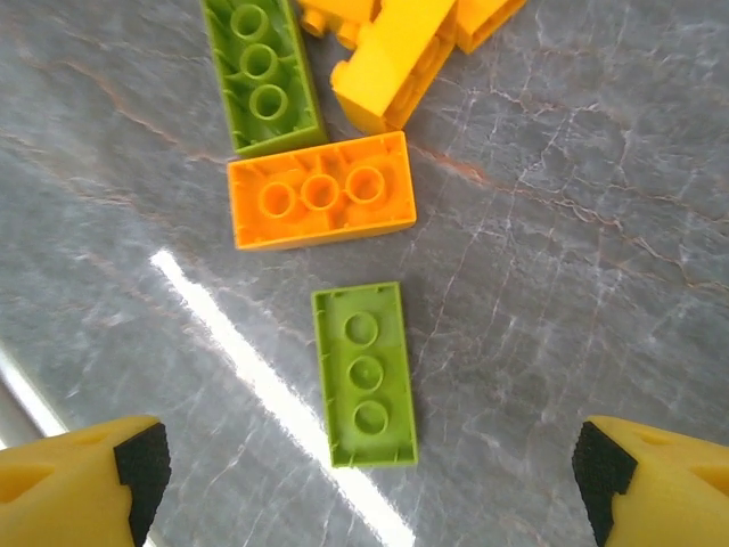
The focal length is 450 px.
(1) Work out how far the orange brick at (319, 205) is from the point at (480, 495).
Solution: 121 mm
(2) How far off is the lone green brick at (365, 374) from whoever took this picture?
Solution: 162 mm
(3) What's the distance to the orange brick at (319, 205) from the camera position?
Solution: 161 mm
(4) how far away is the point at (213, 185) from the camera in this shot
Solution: 185 mm
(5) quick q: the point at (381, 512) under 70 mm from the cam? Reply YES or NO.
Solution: NO
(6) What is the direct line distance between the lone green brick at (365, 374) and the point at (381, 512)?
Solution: 54 mm
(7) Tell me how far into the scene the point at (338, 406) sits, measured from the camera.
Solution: 163 mm
